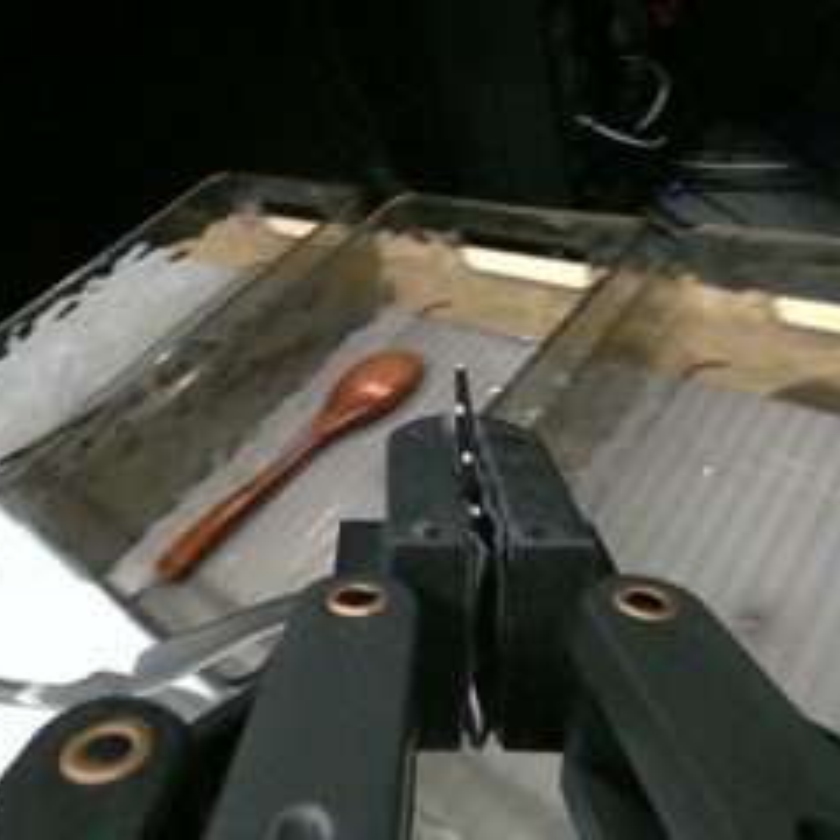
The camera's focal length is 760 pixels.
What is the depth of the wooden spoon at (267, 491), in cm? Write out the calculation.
True span ≈ 16.8 cm
Edges: (180, 577), (407, 354)
Apparent span = sqrt((407 - 180)^2 + (577 - 354)^2) = 318 px
Distance from the camera = focal length * true span / apparent span = 760 * 16.8 / 318 = 40.2 cm
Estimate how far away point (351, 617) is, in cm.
6.6
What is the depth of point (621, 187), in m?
1.57
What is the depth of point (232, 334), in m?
0.41
